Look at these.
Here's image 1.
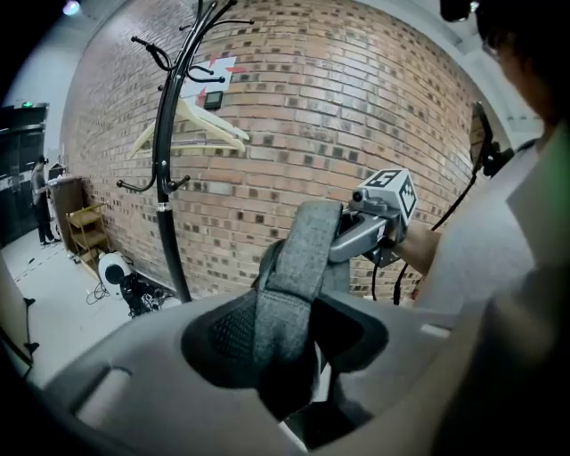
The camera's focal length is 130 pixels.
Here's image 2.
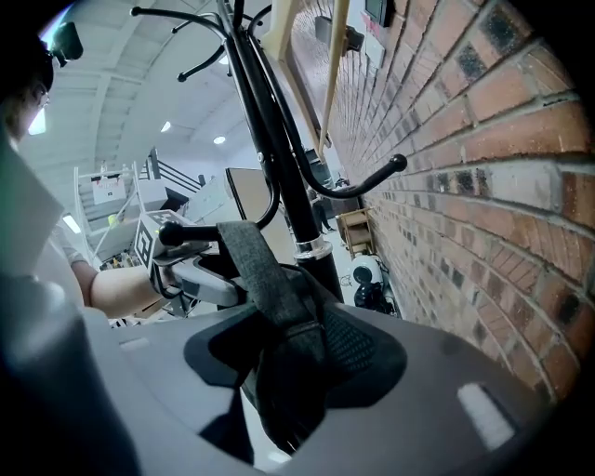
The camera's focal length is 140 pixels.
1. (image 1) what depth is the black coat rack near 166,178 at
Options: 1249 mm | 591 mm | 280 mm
280 mm
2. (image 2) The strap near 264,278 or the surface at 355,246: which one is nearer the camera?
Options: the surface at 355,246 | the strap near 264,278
the strap near 264,278
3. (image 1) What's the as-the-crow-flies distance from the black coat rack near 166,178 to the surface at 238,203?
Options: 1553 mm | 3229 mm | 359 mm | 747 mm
359 mm
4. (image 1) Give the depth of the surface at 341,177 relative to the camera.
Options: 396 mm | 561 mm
561 mm
